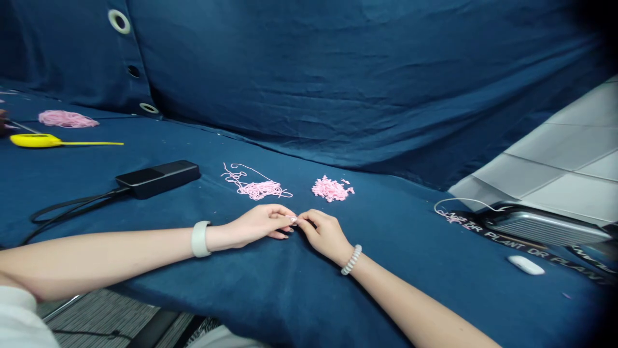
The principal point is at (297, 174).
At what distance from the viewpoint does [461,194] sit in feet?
2.059

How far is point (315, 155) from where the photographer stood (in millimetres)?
683

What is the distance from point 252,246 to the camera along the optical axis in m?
0.259

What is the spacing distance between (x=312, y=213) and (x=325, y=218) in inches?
1.10

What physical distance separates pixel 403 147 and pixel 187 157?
75.8cm

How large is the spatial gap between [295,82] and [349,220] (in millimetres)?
601

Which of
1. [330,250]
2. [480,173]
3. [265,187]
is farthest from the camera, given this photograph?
[480,173]

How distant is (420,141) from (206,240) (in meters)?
0.728

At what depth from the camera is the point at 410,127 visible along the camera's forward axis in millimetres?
534

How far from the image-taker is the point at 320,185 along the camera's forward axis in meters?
0.470

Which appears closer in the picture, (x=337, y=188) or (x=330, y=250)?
(x=330, y=250)

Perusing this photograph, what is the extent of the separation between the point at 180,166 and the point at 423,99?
741mm

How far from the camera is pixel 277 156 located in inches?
25.09

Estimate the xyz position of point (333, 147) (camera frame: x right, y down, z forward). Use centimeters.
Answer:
(16.2, -15.7, 67.7)

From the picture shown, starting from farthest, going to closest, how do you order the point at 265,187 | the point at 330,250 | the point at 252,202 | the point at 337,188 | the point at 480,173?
the point at 480,173 → the point at 337,188 → the point at 265,187 → the point at 252,202 → the point at 330,250

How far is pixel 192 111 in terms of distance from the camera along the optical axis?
718 mm

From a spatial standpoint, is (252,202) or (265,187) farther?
(265,187)

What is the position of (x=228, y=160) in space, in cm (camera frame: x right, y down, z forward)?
(-23.2, -6.0, 51.6)

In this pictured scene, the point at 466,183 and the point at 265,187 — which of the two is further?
the point at 466,183

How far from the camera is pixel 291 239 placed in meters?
0.282

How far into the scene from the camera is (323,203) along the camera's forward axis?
16.17 inches

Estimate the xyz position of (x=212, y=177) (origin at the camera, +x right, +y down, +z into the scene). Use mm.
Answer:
(-226, 15, 407)

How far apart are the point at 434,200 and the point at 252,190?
2.246ft
